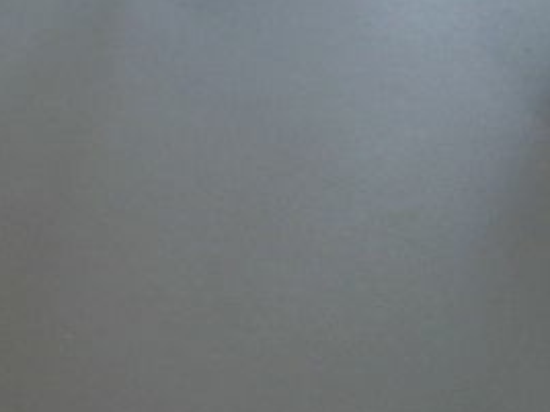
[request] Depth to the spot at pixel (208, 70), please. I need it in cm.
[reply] 46.6
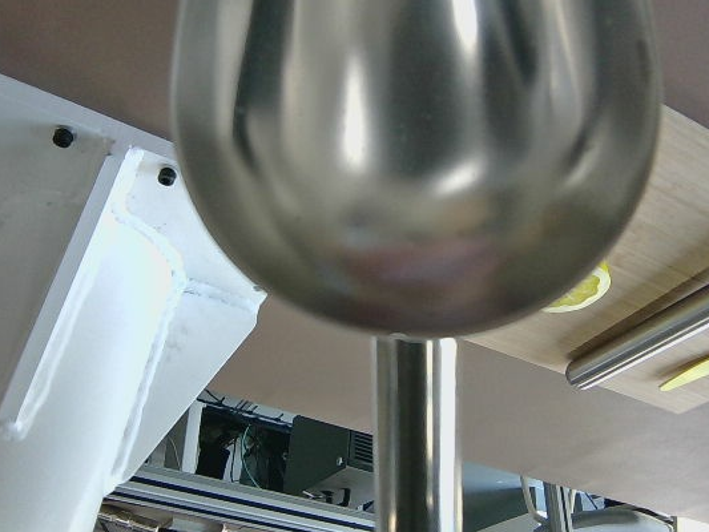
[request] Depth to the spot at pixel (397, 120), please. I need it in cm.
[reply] 10.7
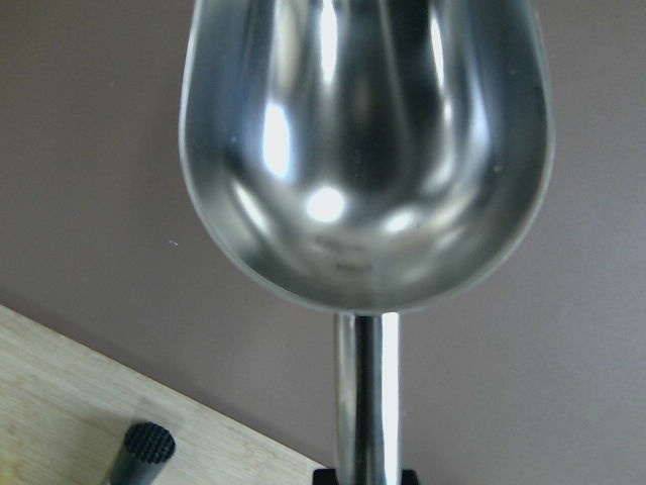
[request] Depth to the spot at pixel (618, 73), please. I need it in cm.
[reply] 26.0
